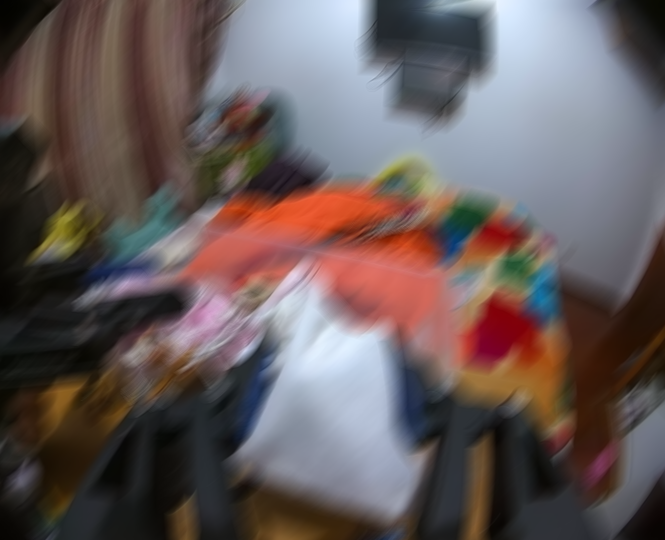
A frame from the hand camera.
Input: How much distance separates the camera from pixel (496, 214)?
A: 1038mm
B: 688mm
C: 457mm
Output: B
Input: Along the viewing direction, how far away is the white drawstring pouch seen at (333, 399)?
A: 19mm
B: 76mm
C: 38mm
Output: B
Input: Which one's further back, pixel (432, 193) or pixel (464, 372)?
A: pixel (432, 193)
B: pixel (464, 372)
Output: A
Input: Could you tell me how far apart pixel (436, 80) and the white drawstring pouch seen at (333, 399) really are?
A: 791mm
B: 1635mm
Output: B
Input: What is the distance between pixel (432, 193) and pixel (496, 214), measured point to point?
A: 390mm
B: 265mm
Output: B
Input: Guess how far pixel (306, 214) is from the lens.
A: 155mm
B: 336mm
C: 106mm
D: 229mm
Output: B
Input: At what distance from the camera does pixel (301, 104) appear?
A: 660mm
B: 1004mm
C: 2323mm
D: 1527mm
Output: D
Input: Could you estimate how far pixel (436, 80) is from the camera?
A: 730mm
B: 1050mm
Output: B
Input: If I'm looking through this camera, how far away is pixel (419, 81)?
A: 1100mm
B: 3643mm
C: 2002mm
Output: A
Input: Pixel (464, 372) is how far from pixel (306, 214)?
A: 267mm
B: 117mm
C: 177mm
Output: A
